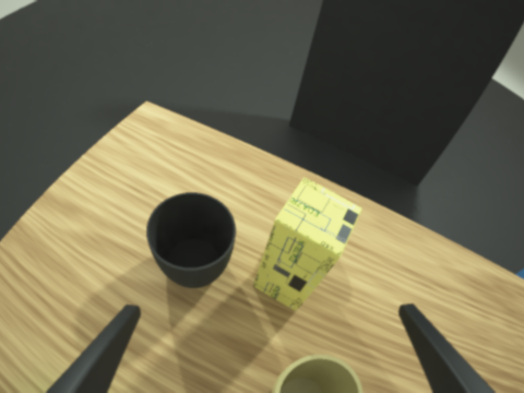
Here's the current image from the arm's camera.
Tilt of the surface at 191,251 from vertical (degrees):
90°
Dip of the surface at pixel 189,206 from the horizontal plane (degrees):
87°
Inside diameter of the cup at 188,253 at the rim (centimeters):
7 cm
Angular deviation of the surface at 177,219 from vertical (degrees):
7°
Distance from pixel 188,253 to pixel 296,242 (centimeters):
13 cm
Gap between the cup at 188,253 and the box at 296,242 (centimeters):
2 cm
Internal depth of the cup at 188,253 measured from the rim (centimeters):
6 cm
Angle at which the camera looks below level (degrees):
52°
